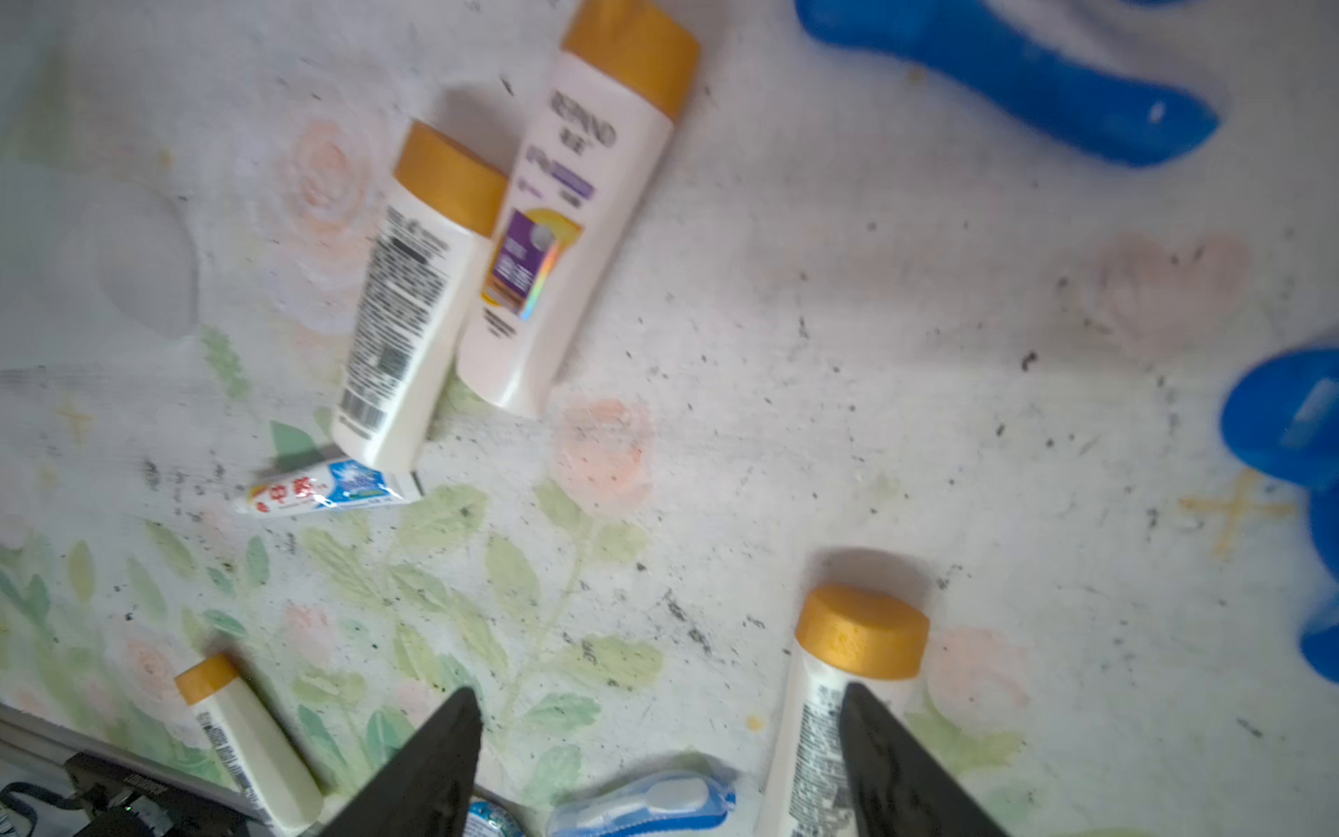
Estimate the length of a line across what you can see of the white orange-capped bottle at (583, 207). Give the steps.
True span ≈ 3.9 cm
Endpoints: (511, 178), (626, 225)
Span in pixels = sqrt((626 - 511)^2 + (225 - 178)^2) = 124 px
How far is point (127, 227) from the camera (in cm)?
22.5
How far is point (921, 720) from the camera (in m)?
0.186
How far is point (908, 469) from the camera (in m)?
0.161
